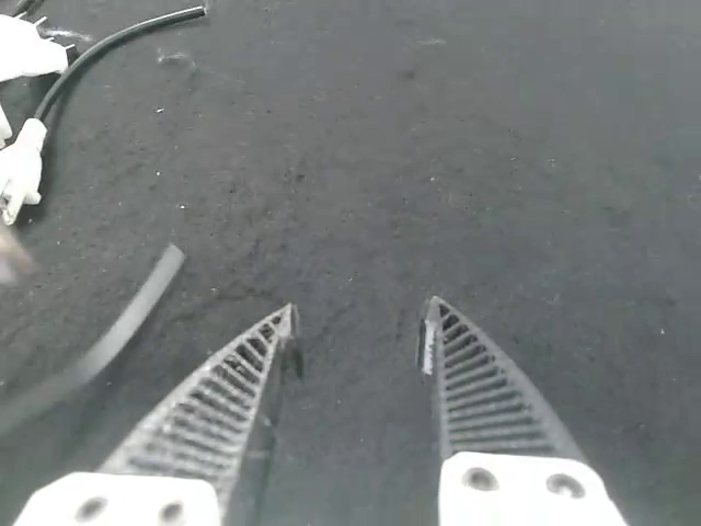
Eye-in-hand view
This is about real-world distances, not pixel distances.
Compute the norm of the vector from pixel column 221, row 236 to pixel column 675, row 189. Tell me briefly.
23.3 cm
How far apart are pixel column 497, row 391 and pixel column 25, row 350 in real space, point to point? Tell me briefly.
18.4 cm
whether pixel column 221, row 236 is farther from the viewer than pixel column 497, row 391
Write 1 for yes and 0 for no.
1
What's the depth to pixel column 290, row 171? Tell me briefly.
I'd estimate 24.6 cm.
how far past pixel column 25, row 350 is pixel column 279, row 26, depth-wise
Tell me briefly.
Roughly 9.7 cm.
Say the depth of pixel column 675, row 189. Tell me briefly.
Depth: 26.1 cm.
